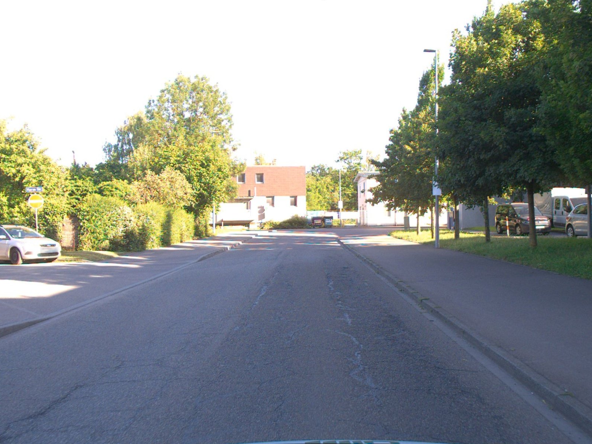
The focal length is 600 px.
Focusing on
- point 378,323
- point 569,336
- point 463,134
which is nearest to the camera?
point 569,336

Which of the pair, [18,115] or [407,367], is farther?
[18,115]

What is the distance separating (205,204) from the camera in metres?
44.3

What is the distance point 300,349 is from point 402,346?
127 centimetres

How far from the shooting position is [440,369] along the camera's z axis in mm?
6363

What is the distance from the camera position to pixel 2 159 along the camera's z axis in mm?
28252

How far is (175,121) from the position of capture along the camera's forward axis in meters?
58.4

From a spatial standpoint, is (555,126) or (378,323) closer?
(378,323)

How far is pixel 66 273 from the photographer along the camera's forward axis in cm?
1926

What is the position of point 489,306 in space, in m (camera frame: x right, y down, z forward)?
(3.20, 1.33, 9.79)

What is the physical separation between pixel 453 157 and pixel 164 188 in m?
19.8

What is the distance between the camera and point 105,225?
2798 cm

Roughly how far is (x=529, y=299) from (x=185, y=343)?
6.06 m

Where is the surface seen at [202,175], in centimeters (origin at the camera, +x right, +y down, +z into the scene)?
(-691, -325, 4459)

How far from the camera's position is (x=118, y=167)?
59962 mm

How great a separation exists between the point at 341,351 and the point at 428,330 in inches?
73.1

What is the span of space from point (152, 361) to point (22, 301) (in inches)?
282

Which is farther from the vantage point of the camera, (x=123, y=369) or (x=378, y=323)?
(x=378, y=323)

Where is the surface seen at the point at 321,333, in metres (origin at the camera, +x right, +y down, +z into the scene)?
(0.36, 1.47, 8.21)

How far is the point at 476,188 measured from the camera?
19439 mm

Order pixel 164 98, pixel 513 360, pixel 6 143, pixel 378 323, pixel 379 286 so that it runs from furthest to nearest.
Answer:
pixel 164 98 → pixel 6 143 → pixel 379 286 → pixel 378 323 → pixel 513 360

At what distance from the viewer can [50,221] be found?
1078 inches

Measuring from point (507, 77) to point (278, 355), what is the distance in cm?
1417
